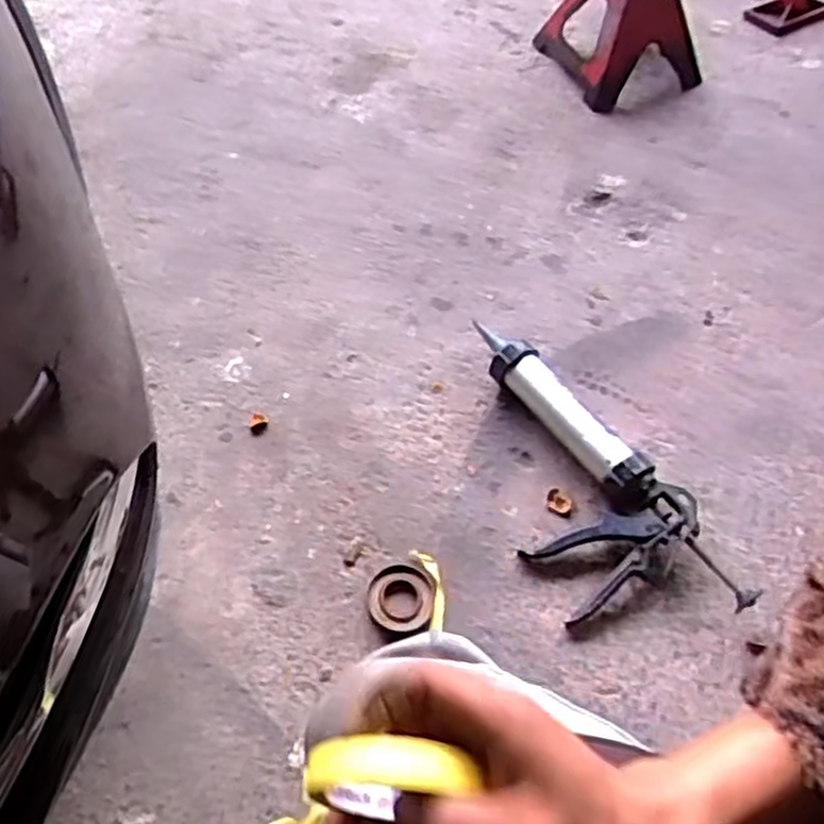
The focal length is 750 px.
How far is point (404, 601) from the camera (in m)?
0.87
